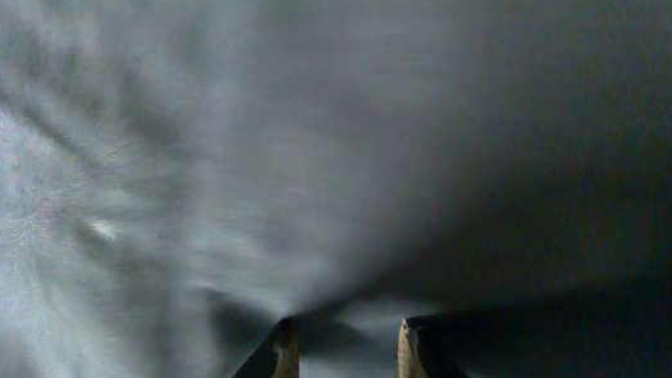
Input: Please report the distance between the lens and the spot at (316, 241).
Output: ~11.4 cm
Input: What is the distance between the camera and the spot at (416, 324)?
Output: ~10.9 cm
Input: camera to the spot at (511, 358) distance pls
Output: ~10.2 cm
